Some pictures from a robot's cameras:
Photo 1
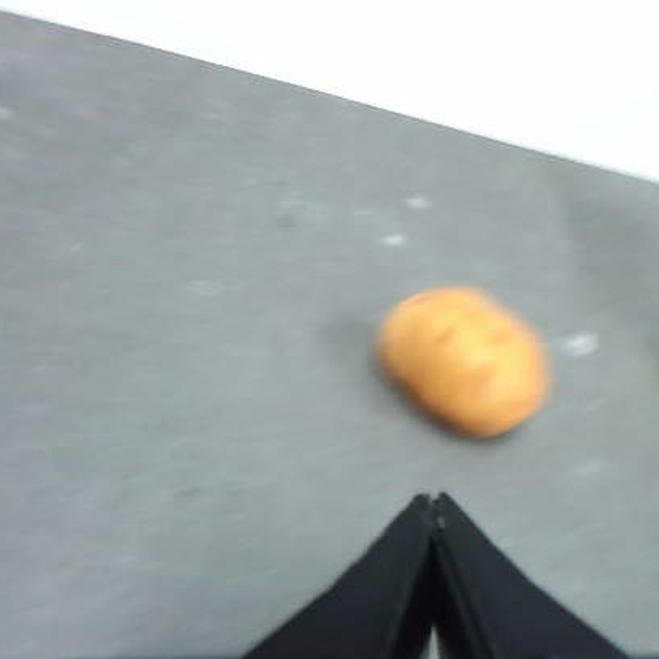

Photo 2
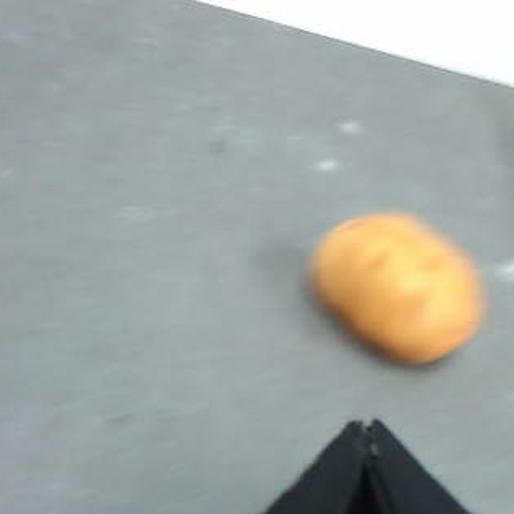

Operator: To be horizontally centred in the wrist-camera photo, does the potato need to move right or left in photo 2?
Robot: left
